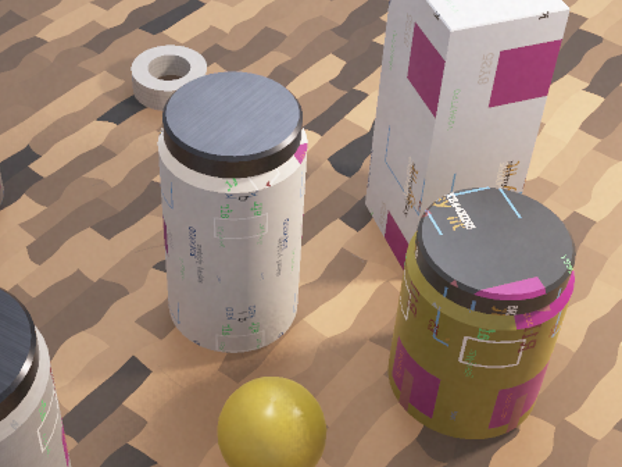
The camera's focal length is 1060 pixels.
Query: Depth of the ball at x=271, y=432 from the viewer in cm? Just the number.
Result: 52.3
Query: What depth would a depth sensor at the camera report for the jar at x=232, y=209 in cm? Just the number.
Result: 53.1
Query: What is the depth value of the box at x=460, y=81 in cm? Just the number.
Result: 56.3
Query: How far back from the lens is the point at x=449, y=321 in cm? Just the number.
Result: 52.2
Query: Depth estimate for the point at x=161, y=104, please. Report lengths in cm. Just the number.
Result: 77.0
